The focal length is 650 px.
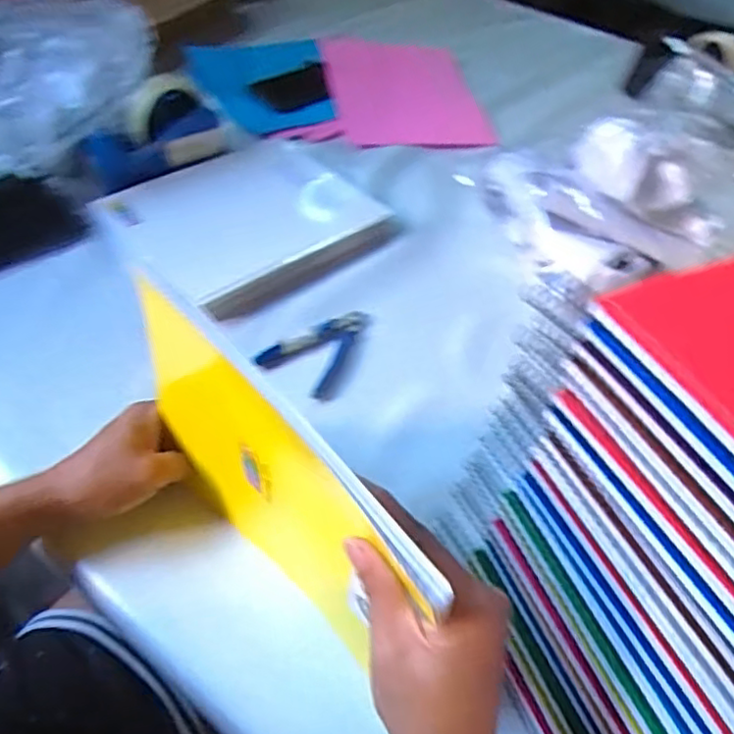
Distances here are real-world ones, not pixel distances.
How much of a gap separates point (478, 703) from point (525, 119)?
0.96 meters

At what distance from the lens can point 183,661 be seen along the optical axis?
0.42m

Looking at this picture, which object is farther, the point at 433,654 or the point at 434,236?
the point at 434,236

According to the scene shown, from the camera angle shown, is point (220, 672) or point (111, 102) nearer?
point (220, 672)

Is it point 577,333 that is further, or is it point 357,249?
point 357,249

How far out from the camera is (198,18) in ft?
3.44

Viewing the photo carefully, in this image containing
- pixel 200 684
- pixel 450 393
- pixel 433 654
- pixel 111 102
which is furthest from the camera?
pixel 111 102

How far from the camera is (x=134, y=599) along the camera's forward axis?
438 mm

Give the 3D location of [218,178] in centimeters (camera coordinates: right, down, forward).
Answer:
(-16.7, -21.2, 72.5)

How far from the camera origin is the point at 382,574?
11.78 inches

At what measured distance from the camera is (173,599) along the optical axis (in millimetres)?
440

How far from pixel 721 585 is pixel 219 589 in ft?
1.02

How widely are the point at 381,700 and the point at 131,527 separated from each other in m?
0.26

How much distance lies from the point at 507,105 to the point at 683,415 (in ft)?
2.88

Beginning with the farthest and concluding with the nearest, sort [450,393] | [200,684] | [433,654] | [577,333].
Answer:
[450,393]
[200,684]
[577,333]
[433,654]

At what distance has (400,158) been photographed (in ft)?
2.80

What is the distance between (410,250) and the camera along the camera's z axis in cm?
72.6

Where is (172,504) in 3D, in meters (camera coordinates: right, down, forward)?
(-0.144, 0.102, 0.479)

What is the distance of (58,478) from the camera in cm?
42.2

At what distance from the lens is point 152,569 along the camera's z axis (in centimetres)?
45.1

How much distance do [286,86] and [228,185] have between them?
0.35m

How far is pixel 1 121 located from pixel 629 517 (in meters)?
0.69

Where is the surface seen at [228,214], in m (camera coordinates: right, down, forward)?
(-0.147, -0.161, 0.684)
